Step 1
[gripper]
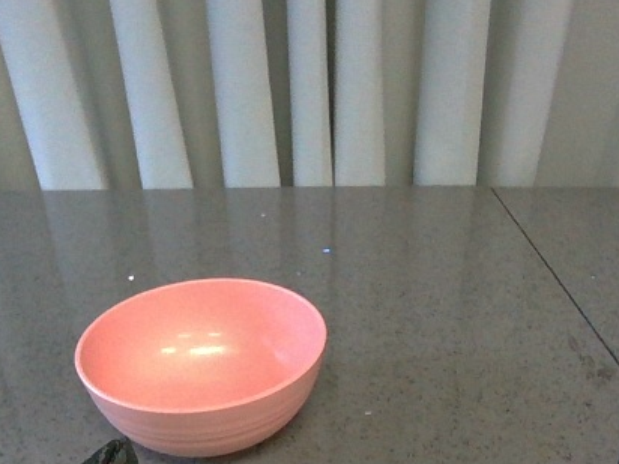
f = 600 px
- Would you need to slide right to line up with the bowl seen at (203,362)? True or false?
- False.
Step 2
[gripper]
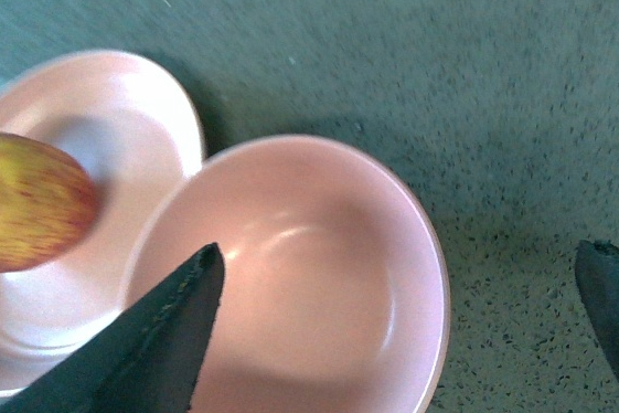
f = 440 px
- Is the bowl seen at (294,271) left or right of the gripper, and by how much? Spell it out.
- Left: four centimetres.
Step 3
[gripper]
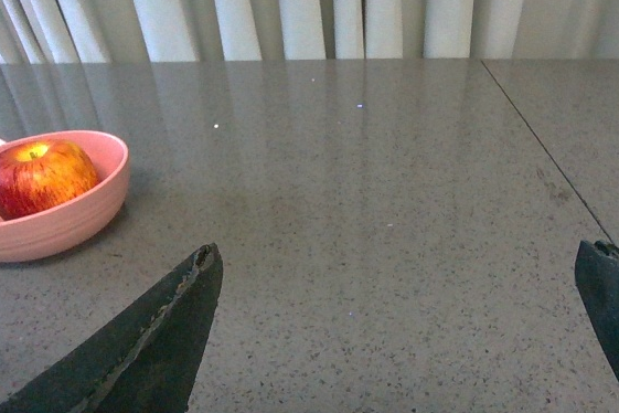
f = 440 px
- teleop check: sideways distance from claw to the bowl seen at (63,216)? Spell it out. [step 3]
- Left: twenty-one centimetres.
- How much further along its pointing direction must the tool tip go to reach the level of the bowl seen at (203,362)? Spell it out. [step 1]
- Twenty-six centimetres.
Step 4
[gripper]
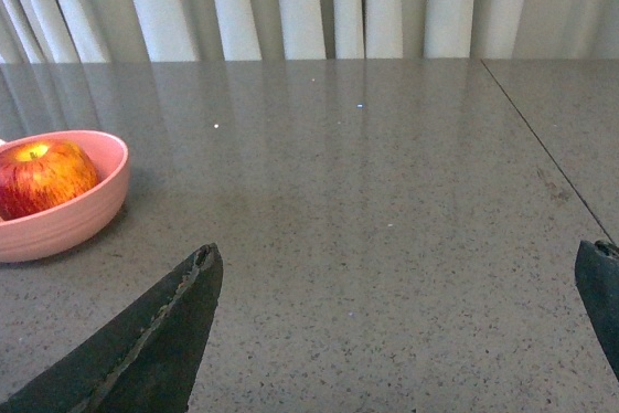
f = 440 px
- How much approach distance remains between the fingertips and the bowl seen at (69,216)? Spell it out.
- Seventeen centimetres.
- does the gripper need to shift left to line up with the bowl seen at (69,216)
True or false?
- True.
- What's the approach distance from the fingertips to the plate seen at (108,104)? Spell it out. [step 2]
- Twenty centimetres.
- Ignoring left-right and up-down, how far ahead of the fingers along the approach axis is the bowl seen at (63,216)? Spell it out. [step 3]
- Sixteen centimetres.
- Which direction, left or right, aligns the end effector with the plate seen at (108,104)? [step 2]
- Left.
